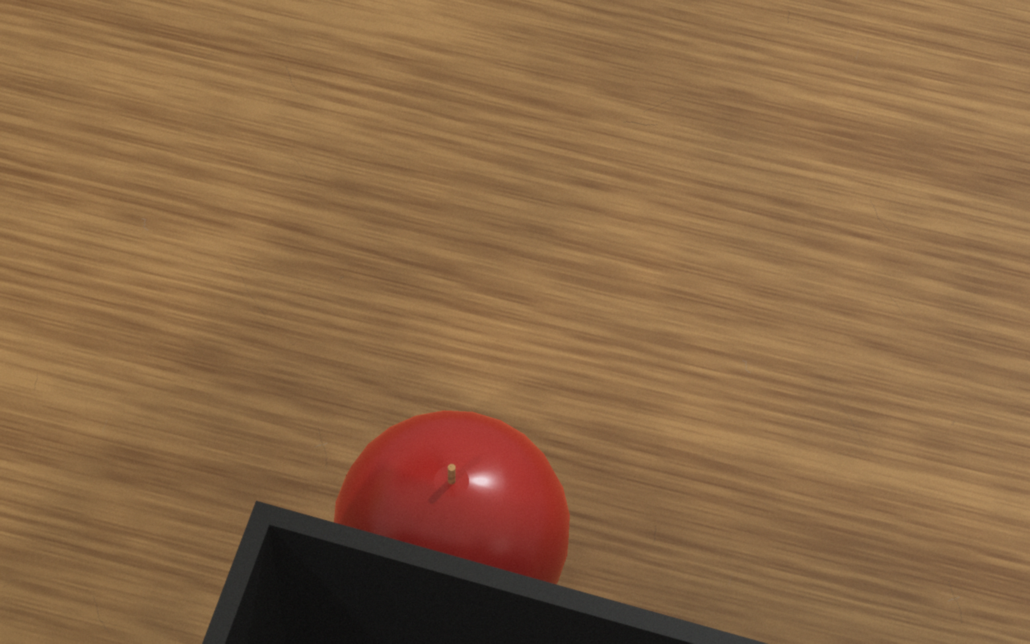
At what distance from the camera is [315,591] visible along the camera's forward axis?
2.945 ft

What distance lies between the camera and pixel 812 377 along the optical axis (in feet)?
3.37

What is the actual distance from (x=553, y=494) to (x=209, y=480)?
0.455 ft

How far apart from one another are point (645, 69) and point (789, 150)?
6.6cm

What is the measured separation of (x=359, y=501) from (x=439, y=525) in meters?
0.03

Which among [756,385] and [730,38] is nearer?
[756,385]

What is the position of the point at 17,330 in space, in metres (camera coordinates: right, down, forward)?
(-0.184, 0.003, 1.030)

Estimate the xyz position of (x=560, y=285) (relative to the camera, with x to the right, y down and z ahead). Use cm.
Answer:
(1.7, -1.4, 104.4)

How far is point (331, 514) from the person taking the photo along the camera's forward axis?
1.00 metres

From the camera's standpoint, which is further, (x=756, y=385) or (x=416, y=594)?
(x=756, y=385)

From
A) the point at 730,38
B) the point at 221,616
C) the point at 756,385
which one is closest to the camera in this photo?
the point at 221,616

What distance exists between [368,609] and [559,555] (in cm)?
7.6

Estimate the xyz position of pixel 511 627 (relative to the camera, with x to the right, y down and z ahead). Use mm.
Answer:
(-1, 96, 876)

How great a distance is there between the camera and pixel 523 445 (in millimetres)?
941

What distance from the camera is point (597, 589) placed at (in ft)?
3.23

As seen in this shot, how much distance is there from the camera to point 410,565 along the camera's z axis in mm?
857

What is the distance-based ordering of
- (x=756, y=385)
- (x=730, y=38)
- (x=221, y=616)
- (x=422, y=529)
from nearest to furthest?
(x=221, y=616) → (x=422, y=529) → (x=756, y=385) → (x=730, y=38)

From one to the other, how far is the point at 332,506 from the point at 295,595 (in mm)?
95

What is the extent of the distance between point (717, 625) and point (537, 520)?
91 millimetres

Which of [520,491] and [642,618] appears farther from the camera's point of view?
[520,491]

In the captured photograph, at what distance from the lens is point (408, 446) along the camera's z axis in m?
0.93

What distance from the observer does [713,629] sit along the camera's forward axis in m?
0.85

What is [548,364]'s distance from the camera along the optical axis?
102.7 centimetres
